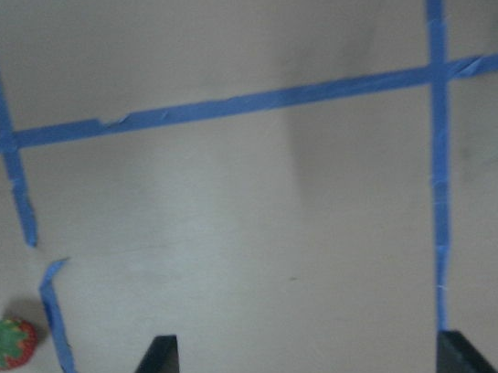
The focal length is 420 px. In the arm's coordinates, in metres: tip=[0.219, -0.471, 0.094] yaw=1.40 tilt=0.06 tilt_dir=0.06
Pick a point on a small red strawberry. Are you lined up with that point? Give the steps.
Small red strawberry: at (8, 341)
Spot straight below the gripper: (291, 258)
Gap right in the image: about -0.164 m
Gap up in the image: about -0.037 m
Image right, in the arm's axes = (cos(yaw), sin(yaw)) = (cos(1.40), sin(1.40)) = (0.170, 0.985)
Image up, in the arm's axes = (-sin(yaw), cos(yaw)) = (-0.985, 0.170)
Move = gap right * image right + gap up * image up = -0.164 * (0.170, 0.985) + (-0.037) * (-0.985, 0.170) = (0.009, -0.168) m
Goal = tip + move = (0.219, -0.471) + (0.009, -0.168) = (0.228, -0.639) m
Distance to move = sqrt(0.009^2 + (-0.168)^2) = 0.168 m
Lined up (within 0.02 m)? 0.168 >= 0.02, so no
